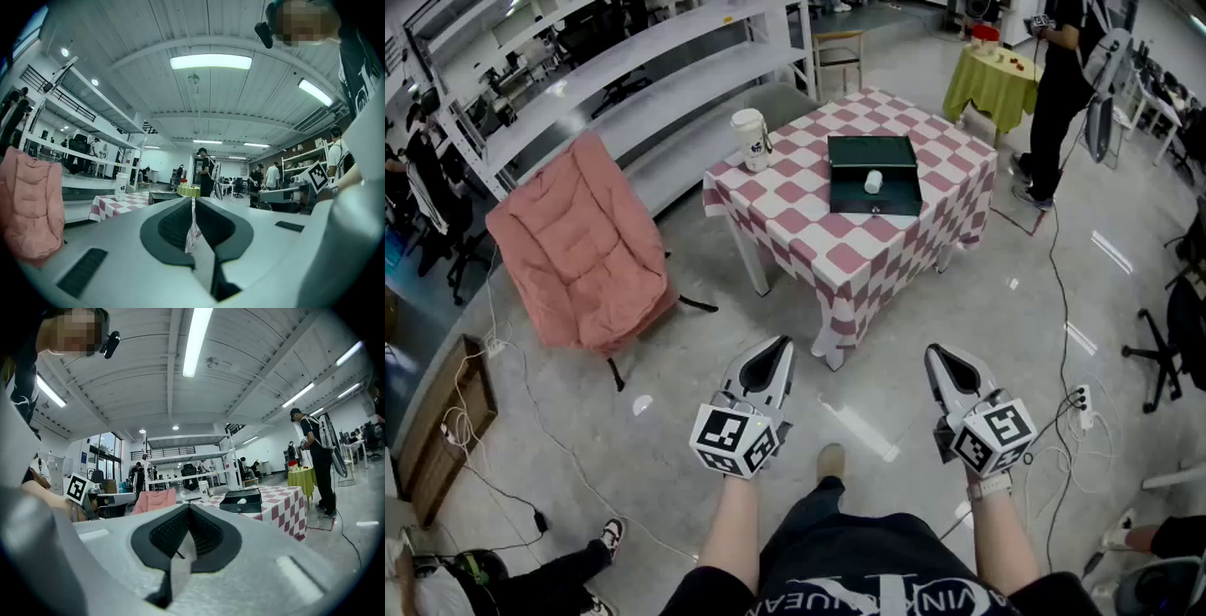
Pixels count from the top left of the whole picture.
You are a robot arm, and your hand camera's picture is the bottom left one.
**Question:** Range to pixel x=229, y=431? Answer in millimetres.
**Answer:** Around 2149 millimetres

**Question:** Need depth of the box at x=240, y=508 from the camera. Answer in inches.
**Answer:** Around 17.4 inches

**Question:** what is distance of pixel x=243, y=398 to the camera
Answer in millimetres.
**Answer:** Around 1989 millimetres

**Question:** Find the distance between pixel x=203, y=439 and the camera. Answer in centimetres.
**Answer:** Around 221.5 centimetres

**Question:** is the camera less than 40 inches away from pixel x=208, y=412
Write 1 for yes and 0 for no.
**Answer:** 0

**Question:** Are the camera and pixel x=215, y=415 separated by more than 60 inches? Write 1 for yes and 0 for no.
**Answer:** 1

